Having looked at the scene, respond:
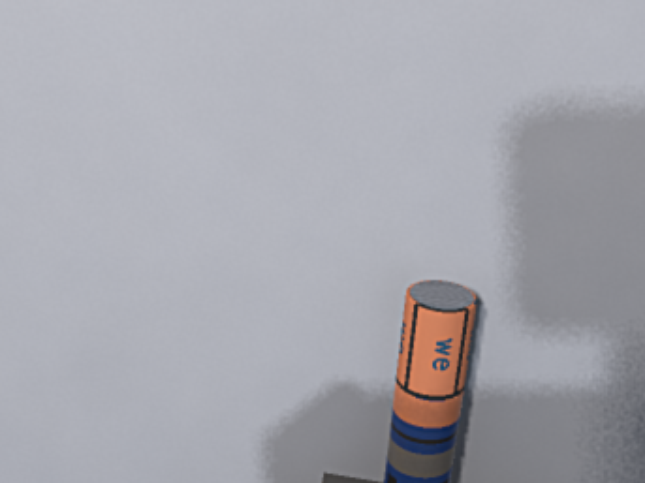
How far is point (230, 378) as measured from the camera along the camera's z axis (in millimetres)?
224

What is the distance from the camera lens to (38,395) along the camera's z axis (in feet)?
0.754

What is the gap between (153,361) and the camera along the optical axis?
22.4 cm

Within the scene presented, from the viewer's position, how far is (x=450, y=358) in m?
0.201

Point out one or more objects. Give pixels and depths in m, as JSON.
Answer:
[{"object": "battery", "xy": [427, 395], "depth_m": 0.204}]

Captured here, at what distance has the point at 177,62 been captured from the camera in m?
0.197

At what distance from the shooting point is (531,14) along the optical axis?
0.187 m

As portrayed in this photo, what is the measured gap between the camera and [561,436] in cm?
22.2
